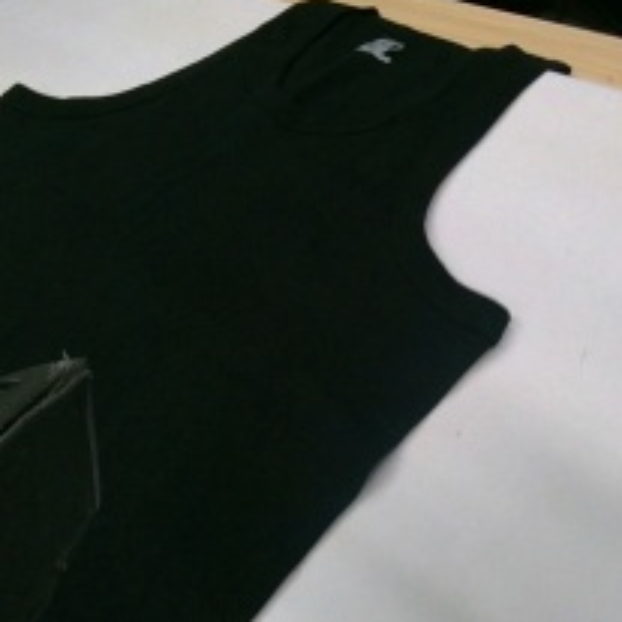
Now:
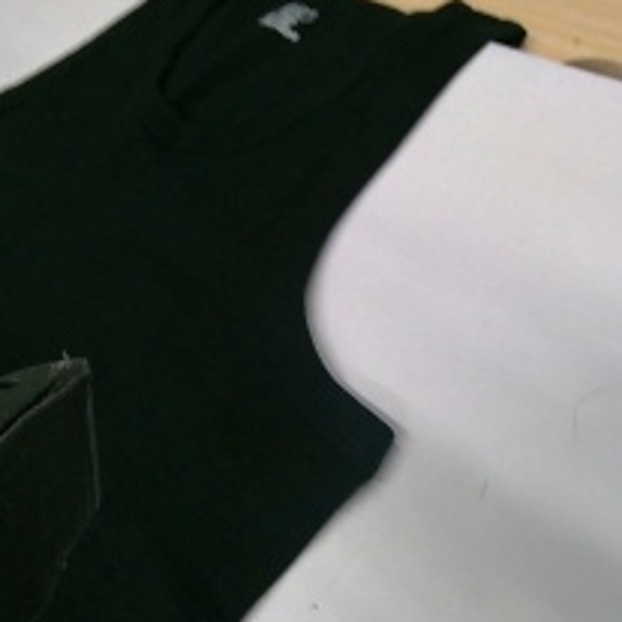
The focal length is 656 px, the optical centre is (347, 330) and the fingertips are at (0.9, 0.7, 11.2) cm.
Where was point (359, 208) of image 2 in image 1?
[458, 174]
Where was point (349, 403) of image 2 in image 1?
[472, 297]
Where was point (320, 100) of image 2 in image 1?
[415, 102]
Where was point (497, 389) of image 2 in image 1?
[586, 290]
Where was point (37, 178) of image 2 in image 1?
[179, 147]
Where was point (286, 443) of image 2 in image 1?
[423, 323]
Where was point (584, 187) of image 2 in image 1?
out of view
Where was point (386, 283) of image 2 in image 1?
[487, 223]
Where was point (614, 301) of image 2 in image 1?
out of view
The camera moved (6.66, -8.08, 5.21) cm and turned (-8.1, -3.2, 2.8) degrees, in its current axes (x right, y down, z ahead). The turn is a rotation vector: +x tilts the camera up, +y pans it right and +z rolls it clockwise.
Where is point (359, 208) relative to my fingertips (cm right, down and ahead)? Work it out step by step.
In image 1: (458, 174)
Lens distortion: small
Without the rotation = (458, 174) rotated by (8.1, 3.2, -2.8) degrees = (492, 63)
Disparity in y = 63 − 208 = -145 px
Pixels from centre = 63 − 330 = -267 px
Depth = (focal length × move down − pixels from centre × move ahead) ÷ disparity = (656 × (-8.08) − (-267) × 5.21) ÷ (-145) = (-5300.48 − (-1391.07)) ÷ (-145) = -3909.41 ÷ (-145) = 27.0 cm
Right of the camera = (x − centre x) × depth ÷ focal length = (359 − 347) × 27.0 ÷ 656 = 0.5 cm
Down from the camera = (y − centre y) × depth ÷ focal length = (208 − 330) × 27.0 ÷ 656 = -5.0 cm
Offset = (right, down, depth) − fingertips = (0.5, -5.0, 27.0) − (0.9, 0.7, 11.2) = (-0.4, -5.7, 15.8) cm
Between the fingers? no
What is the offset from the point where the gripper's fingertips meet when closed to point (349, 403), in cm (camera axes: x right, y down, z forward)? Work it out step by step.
In image 1: (472, 297)
Lens distortion: small
Without the rotation = (472, 297) rotated by (8.1, 3.2, -2.8) degrees = (509, 195)
Disparity in y = 195 − 403 = -208 px
Pixels from centre = 195 − 330 = -135 px
Depth = (focal length × move down − pixels from centre × move ahead) ÷ disparity = (656 × (-8.08) − (-135) × 5.21) ÷ (-208) = (-5300.48 − (-703.35)) ÷ (-208) = -4597.13 ÷ (-208) = 22.1 cm
Right of the camera = (x − centre x) × depth ÷ focal length = (349 − 347) × 22.1 ÷ 656 = 0.1 cm
Down from the camera = (y − centre y) × depth ÷ focal length = (403 − 330) × 22.1 ÷ 656 = 2.5 cm
Offset = (right, down, depth) − fingertips = (0.1, 2.5, 22.1) − (0.9, 0.7, 11.2) = (-0.8, 1.8, 10.9) cm
Between the fingers? no
